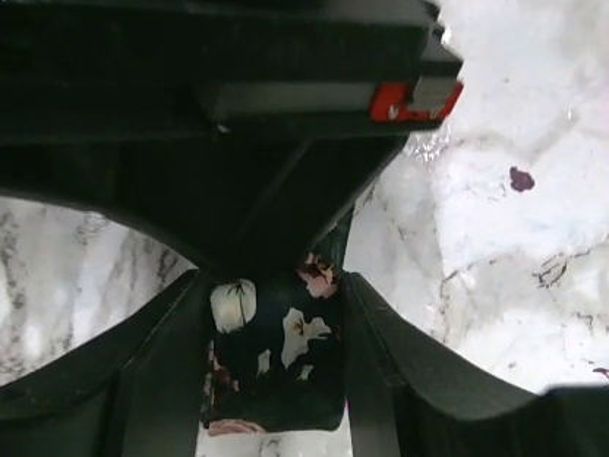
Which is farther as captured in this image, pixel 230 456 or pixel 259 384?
pixel 230 456

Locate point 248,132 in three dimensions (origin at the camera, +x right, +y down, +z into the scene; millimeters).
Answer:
(-9, -15, 88)

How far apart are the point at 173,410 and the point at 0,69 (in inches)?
2.80

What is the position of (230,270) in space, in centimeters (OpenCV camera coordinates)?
(-1.9, 1.1, 14.6)

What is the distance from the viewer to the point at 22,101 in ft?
0.233

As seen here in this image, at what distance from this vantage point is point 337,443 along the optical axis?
0.616 ft

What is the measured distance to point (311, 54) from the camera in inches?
3.17

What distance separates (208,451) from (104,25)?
0.152 m

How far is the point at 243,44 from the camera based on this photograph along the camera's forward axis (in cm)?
7.4

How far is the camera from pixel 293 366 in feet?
0.477

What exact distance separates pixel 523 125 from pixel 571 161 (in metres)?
0.021

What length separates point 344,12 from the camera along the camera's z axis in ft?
0.264

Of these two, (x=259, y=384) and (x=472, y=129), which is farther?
(x=472, y=129)

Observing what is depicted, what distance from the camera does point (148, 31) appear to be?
0.217 feet

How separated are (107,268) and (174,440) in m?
0.082

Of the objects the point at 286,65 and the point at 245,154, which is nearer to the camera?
the point at 286,65

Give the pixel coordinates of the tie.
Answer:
[265,369]

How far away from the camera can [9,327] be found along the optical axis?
17.5 cm
